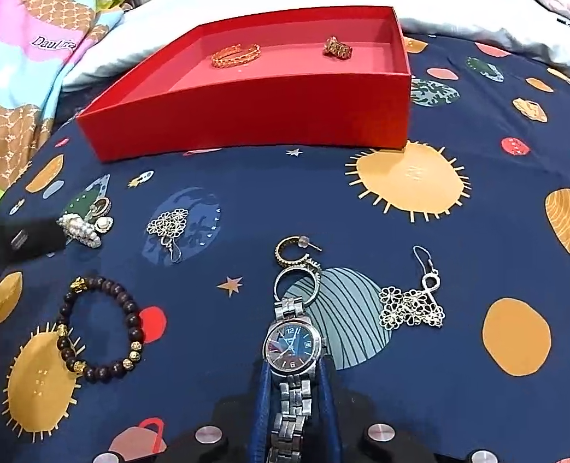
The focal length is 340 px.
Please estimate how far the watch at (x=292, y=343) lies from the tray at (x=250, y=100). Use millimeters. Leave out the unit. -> 143
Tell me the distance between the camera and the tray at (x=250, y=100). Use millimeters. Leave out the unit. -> 192
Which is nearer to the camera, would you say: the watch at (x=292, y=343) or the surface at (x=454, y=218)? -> watch at (x=292, y=343)
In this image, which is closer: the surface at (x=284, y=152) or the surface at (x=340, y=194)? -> surface at (x=340, y=194)
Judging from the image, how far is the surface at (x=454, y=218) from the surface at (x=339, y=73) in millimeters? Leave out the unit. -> 96
